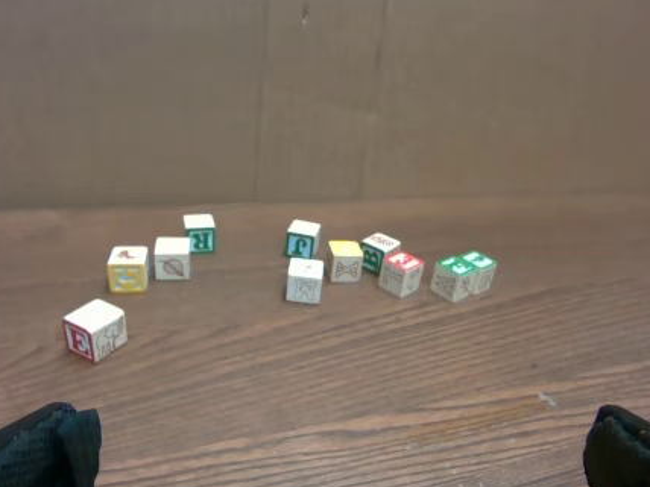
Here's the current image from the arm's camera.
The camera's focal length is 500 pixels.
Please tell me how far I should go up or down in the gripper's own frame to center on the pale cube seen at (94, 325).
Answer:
11.9 cm down
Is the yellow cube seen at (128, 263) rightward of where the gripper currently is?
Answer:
no
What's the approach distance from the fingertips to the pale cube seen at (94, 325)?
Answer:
roughly 21.4 cm
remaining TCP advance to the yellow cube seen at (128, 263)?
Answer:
roughly 30.1 cm
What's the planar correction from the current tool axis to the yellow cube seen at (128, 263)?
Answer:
16.5 cm left; 11.4 cm down
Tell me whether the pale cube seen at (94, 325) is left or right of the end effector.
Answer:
left
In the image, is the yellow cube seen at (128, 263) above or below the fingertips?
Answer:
above
